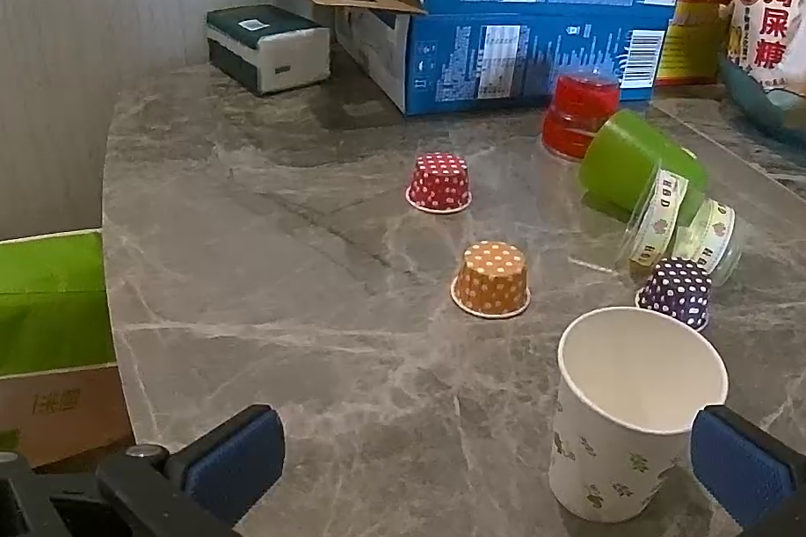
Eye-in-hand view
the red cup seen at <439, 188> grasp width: 4.3 cm.
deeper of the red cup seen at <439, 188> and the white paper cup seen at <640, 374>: The red cup.
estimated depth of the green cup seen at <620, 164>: 48.0 cm.
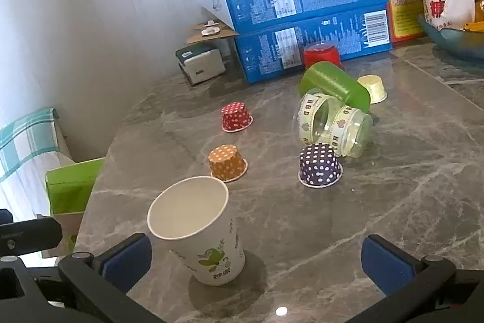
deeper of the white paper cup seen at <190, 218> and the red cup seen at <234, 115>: The red cup.
